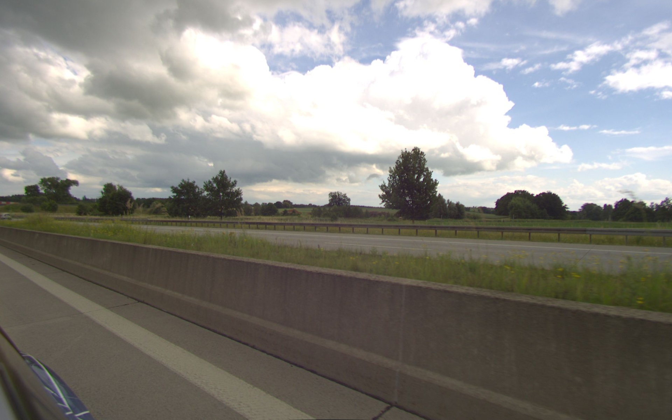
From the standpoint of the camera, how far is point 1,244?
17488 mm

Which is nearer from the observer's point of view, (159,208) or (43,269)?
(159,208)

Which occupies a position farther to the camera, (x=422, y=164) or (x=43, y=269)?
(x=422, y=164)

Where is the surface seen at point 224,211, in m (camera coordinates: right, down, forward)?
(-18.33, 0.50, 60.51)

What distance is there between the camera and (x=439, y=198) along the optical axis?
118 feet

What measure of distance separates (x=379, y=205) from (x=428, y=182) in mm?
6563

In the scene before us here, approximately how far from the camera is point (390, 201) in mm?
35108

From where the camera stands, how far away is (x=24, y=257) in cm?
1253

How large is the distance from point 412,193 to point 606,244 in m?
21.8

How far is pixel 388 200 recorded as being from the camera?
122ft

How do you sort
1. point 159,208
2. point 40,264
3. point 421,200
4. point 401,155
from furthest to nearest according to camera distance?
1. point 401,155
2. point 421,200
3. point 40,264
4. point 159,208

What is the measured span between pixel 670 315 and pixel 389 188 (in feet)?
122

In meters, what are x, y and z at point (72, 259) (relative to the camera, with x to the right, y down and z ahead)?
(-6.77, 1.28, 9.14)

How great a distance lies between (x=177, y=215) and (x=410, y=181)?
4882 centimetres

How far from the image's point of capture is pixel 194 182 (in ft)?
227

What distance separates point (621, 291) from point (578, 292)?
0.33 meters

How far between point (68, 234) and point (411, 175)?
3041 centimetres

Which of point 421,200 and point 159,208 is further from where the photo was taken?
point 421,200

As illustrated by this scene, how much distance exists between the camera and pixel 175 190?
68.6 m

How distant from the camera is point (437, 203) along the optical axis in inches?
1428

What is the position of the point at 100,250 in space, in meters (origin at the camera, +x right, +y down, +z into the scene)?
(-5.09, 0.89, 7.72)

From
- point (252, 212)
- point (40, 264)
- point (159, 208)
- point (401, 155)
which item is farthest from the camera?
point (401, 155)

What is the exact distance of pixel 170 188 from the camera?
68.0 metres
